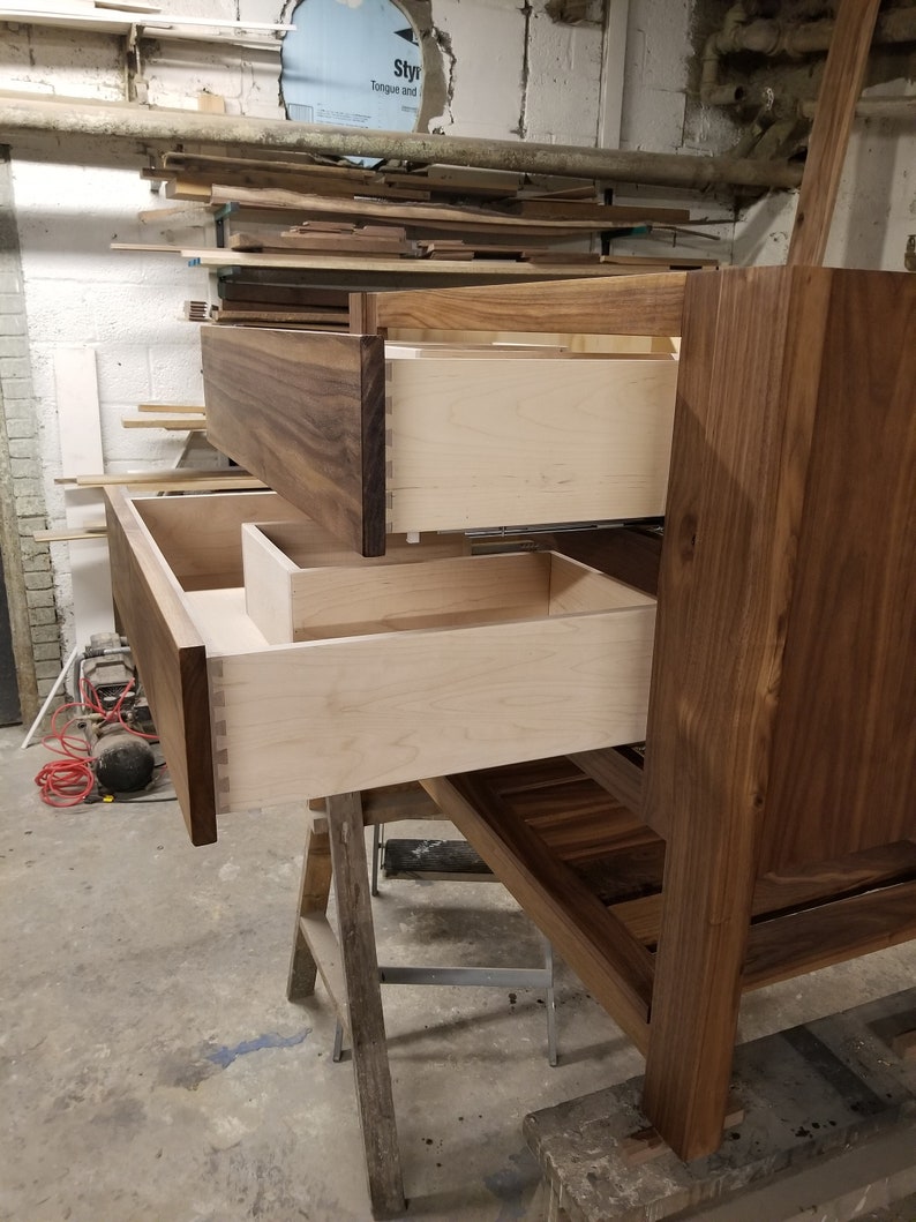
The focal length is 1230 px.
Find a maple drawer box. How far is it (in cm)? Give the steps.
Location: (361, 657)
Opposite edges: (127, 635), (647, 675)
Apparent size = sqrt((647 - 127)**2 + (675 - 635)**2) = 522 px
Real size ~ 51.5 cm
Depth = focal length * real size / apparent size = 1230 * 51.5 / 522 = 121.4 cm
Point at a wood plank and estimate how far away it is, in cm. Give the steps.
Location: (723, 659)
Opposite edges: (681, 1154), (760, 268)
Apparent size = sqrt((760 - 681)**2 + (1154 - 268)**2) = 890 px
Real size ~ 82.4 cm
Depth = focal length * real size / apparent size = 1230 * 82.4 / 890 = 113.9 cm
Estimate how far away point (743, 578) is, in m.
1.109
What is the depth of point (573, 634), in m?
1.213
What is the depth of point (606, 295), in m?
1.175
